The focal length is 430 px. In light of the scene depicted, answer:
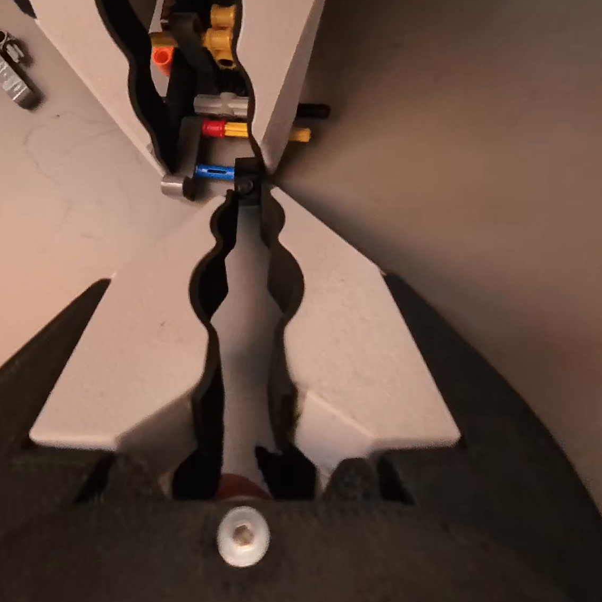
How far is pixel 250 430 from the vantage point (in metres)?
0.157

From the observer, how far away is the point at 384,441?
69mm

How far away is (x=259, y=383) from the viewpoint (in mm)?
156

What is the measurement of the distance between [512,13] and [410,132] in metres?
0.055

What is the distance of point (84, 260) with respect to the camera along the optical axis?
0.154 m

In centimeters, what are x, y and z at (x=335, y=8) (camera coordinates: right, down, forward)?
(1.2, -11.0, 14.9)

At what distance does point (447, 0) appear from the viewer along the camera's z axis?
149mm

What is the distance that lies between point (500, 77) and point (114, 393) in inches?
6.26

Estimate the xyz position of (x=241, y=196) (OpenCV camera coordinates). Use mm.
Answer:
(-22, -37, 143)

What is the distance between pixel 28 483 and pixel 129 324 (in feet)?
0.100

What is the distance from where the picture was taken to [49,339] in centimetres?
7.6

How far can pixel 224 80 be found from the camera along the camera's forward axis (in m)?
0.143

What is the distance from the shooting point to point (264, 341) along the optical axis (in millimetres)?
155

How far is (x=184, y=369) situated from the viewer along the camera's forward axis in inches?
2.92

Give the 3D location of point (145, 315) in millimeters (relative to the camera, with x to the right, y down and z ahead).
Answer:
(-32, 3, 83)
